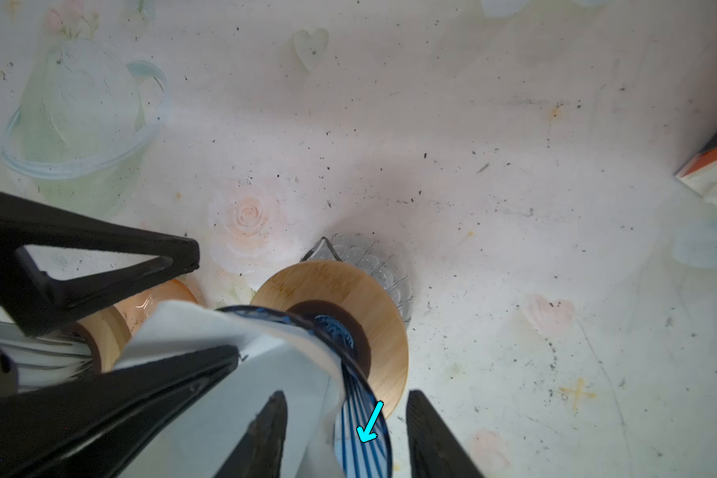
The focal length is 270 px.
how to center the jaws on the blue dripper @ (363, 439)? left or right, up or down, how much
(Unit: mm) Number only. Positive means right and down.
[7, 14]
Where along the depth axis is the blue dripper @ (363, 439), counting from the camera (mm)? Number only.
98
